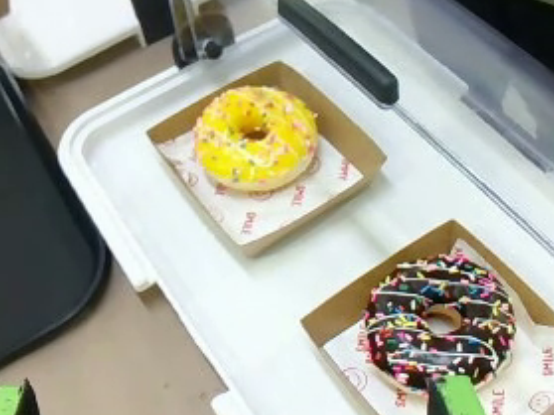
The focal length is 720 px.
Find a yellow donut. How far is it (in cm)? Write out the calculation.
Position in the image: (259, 134)
Opposite edges: (195, 139), (316, 139)
Apparent span = 316 - 195 = 121 px
Real span ≈ 9.2 cm
Distance from the camera = focal length × real span / apparent span = 720 × 9.2 / 121 = 54.7 cm
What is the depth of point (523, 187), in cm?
33.8
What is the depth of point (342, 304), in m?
0.450
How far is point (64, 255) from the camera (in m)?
0.527
